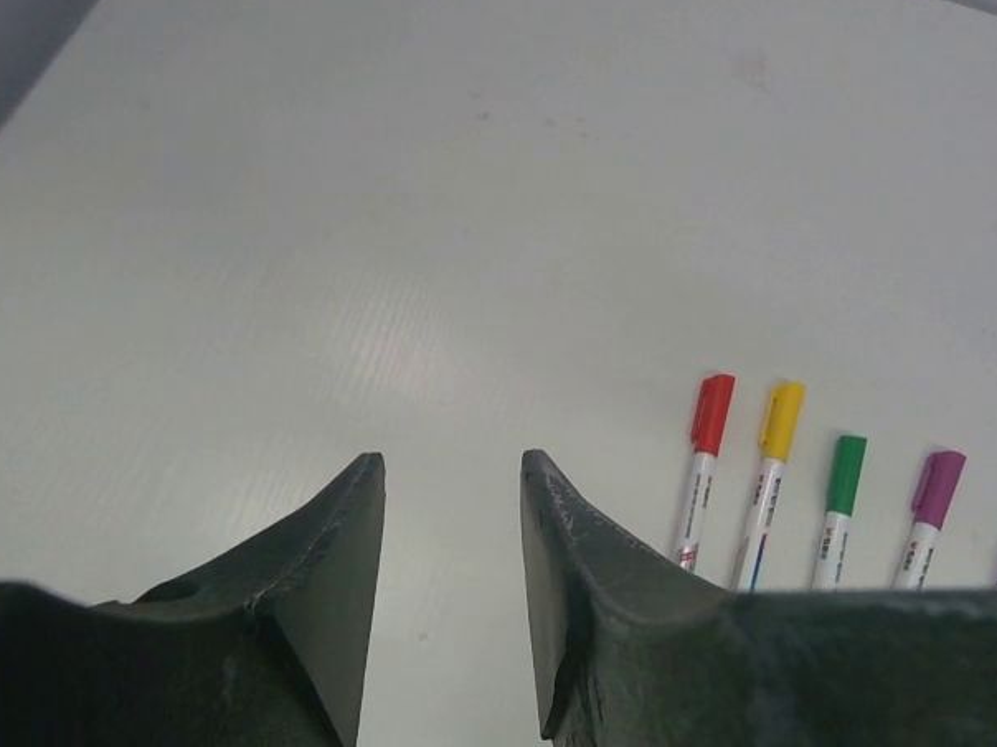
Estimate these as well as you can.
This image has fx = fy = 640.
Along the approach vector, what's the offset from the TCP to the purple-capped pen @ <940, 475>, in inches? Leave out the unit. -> 3.2
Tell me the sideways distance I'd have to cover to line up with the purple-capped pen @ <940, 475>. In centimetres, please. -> right 22.8
